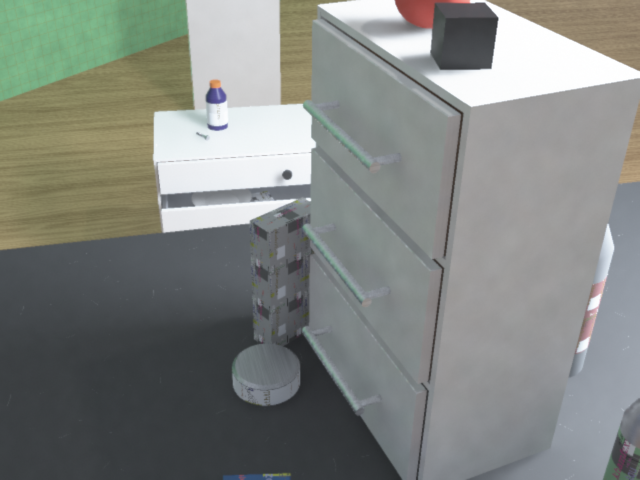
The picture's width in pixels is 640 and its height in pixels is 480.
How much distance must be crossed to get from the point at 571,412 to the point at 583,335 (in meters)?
0.097

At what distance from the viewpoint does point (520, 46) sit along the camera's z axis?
71.4cm

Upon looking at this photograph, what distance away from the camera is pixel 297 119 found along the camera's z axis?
2.176 metres

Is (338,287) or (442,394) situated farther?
(338,287)

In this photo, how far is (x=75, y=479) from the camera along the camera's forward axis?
85.0 cm

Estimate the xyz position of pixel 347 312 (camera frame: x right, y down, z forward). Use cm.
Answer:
(3.2, 8.4, 89.1)

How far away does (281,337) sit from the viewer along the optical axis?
1.032 m

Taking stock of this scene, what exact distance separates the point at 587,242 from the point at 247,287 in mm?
561

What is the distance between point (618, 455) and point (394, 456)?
9.22 inches

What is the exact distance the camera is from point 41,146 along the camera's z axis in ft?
10.160

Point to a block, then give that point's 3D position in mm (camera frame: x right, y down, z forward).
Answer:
(463, 35), at (120, -171, 643)

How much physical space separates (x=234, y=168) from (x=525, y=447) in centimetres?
127.7

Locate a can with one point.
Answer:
[266, 374]

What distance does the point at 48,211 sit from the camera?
105.12 inches

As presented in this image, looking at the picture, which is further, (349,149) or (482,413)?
(482,413)

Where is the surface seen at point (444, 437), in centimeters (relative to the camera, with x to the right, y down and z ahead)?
(13.0, 20.6, 80.0)

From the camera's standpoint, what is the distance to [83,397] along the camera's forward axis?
95.6 centimetres

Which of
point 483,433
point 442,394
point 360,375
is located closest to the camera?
point 442,394

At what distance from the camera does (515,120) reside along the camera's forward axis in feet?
2.025
